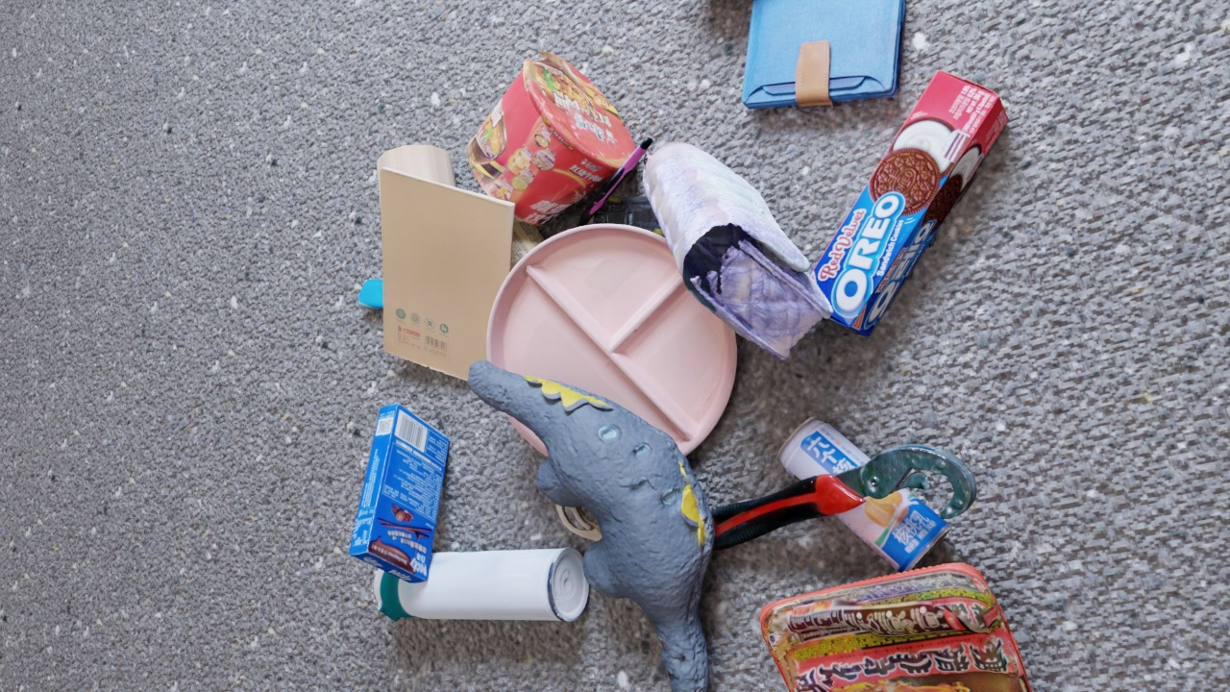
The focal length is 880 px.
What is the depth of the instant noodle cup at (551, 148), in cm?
83.1
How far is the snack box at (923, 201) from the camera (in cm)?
70.1
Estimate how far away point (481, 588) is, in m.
0.83
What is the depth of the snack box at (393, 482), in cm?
86.5
